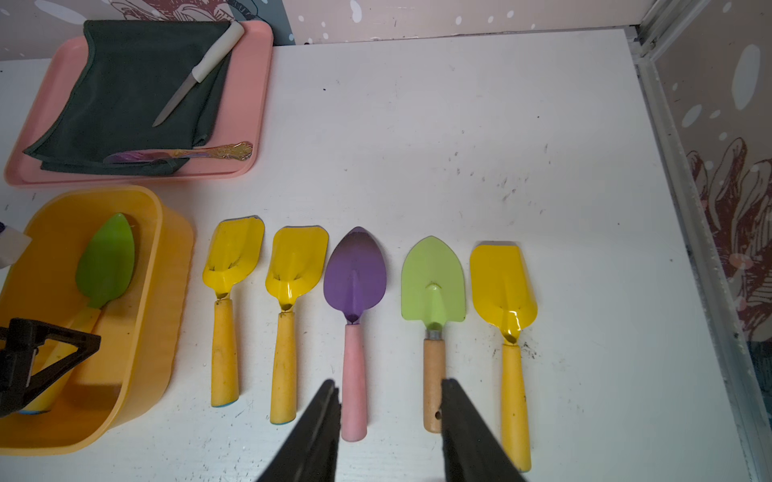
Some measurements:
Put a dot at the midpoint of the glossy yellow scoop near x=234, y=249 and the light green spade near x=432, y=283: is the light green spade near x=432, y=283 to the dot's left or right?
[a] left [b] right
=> [b]
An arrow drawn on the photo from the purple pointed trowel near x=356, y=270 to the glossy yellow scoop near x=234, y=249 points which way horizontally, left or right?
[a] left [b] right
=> [a]
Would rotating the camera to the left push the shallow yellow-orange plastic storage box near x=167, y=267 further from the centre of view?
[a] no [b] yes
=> [a]
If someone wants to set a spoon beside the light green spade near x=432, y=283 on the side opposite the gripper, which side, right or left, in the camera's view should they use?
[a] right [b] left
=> [a]
